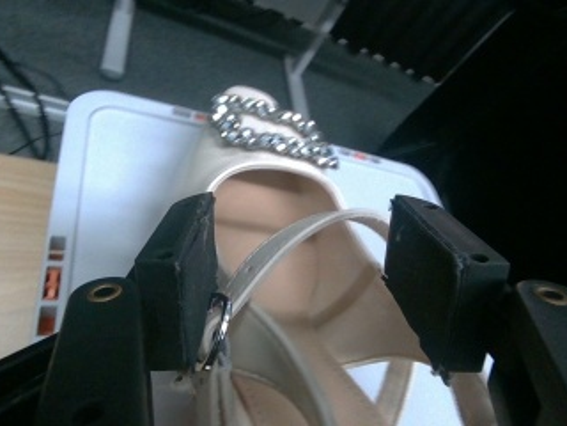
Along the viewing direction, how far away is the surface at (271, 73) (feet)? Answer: roughly 5.8 feet
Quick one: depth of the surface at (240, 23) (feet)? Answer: roughly 6.1 feet
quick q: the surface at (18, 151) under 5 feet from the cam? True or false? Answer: true
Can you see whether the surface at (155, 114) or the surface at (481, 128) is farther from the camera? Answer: the surface at (481, 128)
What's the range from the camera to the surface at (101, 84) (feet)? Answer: roughly 4.0 feet
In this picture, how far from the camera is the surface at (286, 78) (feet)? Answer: roughly 5.9 feet
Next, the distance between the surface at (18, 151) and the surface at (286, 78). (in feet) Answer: roughly 3.9 feet
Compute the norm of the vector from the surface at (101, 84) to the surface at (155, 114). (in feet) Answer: roughly 4.0 feet
